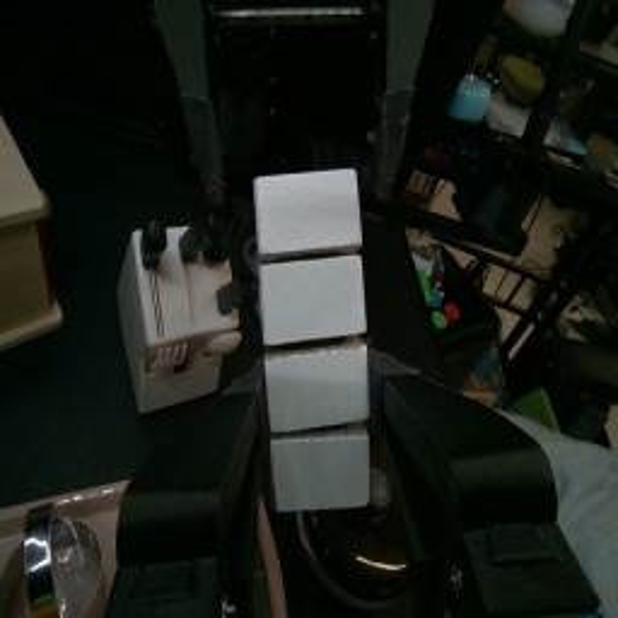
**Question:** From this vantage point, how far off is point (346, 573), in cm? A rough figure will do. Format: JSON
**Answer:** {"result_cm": 30}

